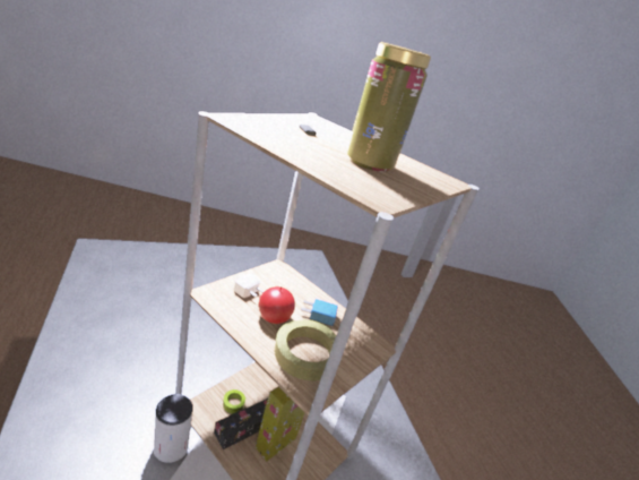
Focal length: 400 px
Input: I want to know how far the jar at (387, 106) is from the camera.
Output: 46.1 cm
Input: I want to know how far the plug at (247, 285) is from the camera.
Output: 70.4 cm
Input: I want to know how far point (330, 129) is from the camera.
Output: 63.9 cm
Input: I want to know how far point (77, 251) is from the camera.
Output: 120.8 cm
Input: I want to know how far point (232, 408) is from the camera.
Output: 84.6 cm
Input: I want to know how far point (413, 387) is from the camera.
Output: 227.1 cm
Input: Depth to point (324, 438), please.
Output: 85.7 cm
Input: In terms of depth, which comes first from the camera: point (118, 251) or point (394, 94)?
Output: point (394, 94)
